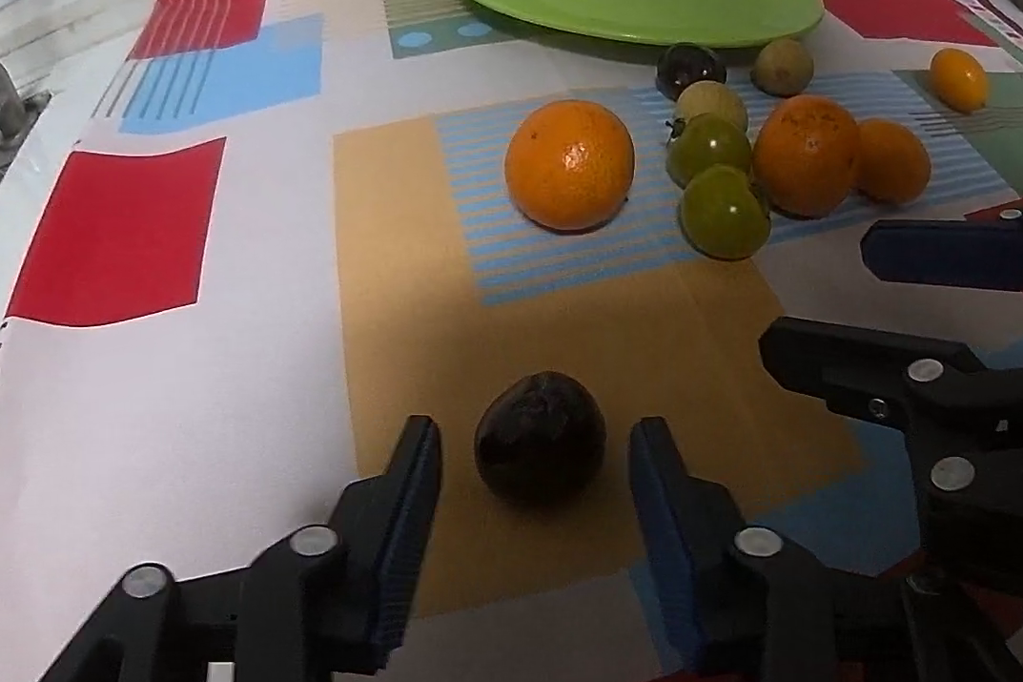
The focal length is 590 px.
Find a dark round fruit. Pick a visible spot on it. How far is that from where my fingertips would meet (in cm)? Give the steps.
Where the fingertips would meet: pixel (534, 435), depth ≈ 13.1 cm
Dark round fruit: pixel (540, 438), depth ≈ 11.7 cm
Forward = object depth - fingertip depth = 11.7 - 13.1 = -1.4 cm
Right of the fingertips ≈ 0.1 cm
Down from the fingertips ≈ -0.3 cm
Straight-line distance = √(forward² + right² + down²) = √((-1.4)² + 0.1² + (-0.3)²) = 1.4 cm
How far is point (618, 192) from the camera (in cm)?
17.2
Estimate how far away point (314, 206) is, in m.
0.195
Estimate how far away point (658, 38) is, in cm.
23.7
